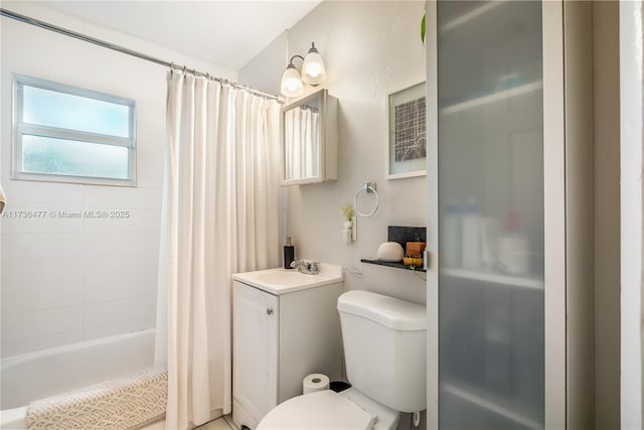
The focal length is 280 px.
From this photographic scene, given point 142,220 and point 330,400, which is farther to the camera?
point 142,220

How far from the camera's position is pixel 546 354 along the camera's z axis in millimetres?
668

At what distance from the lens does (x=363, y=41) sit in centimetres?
158

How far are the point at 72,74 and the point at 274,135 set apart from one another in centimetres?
152

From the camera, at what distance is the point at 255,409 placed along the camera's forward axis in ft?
4.95

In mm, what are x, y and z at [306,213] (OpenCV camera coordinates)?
(-109, -7, 1961)

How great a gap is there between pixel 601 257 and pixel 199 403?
196cm

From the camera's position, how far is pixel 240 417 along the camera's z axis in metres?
1.63

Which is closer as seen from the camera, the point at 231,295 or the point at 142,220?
the point at 231,295

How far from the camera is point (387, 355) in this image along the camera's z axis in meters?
1.09

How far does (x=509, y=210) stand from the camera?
738 mm

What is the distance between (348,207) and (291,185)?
54 centimetres

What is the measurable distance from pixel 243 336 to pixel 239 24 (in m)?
2.15

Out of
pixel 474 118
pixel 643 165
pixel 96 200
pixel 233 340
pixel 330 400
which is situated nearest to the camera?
pixel 643 165

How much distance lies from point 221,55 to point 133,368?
2.64 meters

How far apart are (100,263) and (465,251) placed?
247cm

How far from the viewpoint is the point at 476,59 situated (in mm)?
807

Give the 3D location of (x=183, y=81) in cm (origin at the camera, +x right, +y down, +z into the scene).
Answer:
(-82, -79, 167)

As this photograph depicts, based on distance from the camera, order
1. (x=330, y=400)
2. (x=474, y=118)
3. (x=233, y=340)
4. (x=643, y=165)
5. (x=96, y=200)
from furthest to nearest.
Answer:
(x=96, y=200), (x=233, y=340), (x=330, y=400), (x=474, y=118), (x=643, y=165)

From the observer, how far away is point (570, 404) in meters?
0.66

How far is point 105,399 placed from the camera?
4.83 ft

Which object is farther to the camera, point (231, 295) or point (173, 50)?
point (173, 50)

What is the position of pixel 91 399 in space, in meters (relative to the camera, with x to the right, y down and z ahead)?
(-1.18, 0.94, 1.44)
